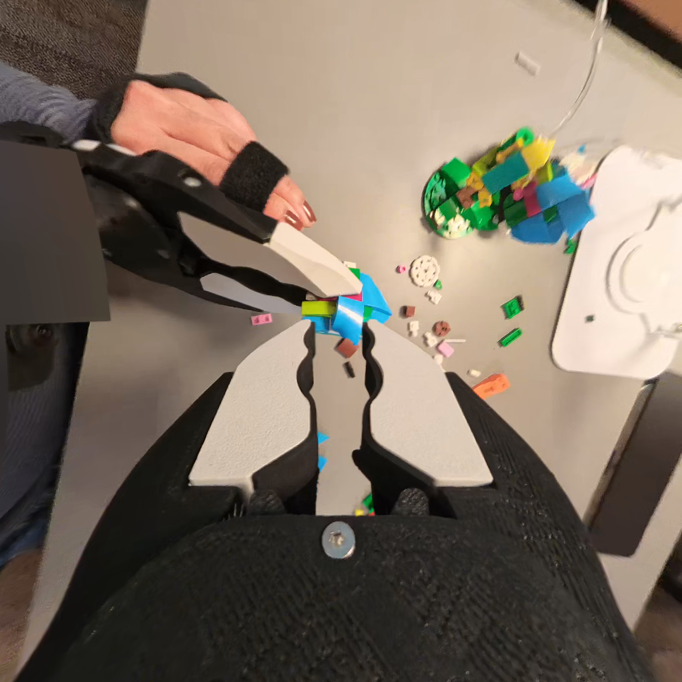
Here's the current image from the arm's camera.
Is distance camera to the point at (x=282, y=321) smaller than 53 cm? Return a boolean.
true
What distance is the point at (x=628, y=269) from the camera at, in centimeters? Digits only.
30.2
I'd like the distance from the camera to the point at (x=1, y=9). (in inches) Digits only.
28.0
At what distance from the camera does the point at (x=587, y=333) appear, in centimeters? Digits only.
31.6
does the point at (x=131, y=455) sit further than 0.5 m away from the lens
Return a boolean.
false
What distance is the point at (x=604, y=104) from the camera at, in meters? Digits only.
0.276
